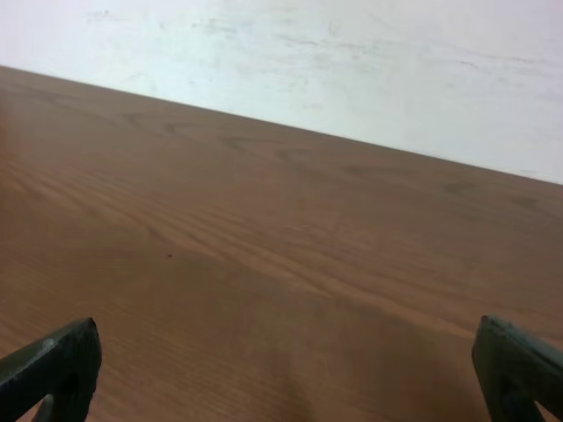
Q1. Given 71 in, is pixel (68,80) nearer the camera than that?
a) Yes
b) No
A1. a

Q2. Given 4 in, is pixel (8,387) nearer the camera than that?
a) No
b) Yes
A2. b

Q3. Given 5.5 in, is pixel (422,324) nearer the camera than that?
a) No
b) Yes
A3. a

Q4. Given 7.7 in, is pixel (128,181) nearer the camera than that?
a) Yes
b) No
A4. b

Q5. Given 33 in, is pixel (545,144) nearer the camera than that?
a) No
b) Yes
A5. b

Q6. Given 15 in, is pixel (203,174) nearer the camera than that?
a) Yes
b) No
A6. b

